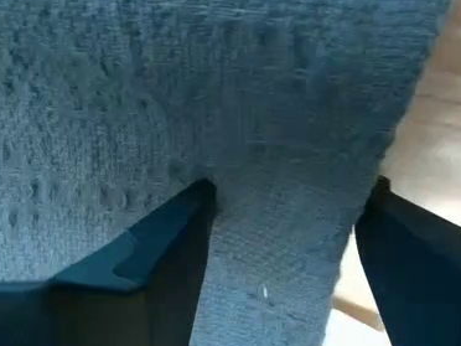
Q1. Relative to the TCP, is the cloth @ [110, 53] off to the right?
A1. no

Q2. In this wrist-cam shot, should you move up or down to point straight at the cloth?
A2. up

